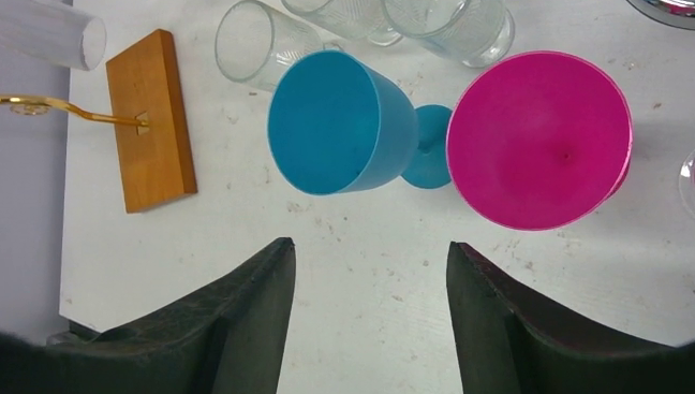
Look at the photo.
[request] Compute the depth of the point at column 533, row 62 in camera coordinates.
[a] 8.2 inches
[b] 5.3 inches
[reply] [a] 8.2 inches
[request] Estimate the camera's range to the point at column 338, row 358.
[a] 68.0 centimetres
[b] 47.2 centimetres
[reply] [b] 47.2 centimetres
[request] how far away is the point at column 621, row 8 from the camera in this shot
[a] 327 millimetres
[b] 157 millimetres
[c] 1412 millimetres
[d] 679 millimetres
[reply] [a] 327 millimetres
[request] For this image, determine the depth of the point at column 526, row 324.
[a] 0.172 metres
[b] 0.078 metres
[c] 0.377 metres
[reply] [b] 0.078 metres
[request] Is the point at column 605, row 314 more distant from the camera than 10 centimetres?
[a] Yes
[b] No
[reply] [a] Yes
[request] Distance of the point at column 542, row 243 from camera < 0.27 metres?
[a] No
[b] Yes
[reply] [a] No
